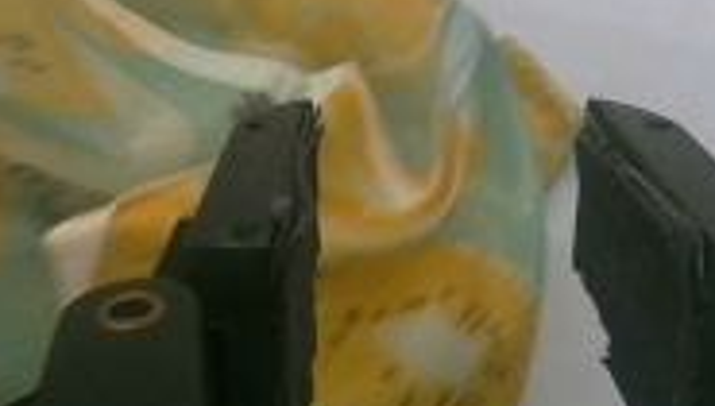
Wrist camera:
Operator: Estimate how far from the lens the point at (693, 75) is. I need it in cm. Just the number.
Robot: 21.0
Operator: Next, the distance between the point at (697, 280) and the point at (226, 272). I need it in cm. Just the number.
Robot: 4.1
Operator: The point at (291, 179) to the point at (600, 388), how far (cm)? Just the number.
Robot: 12.1
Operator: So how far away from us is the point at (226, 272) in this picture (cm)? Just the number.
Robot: 7.4
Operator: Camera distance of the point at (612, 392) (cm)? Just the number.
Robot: 18.3
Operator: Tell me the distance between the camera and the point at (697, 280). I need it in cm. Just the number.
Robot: 7.4
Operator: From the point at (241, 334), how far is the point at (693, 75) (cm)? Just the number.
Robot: 17.1
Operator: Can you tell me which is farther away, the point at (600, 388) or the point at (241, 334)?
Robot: point at (600, 388)
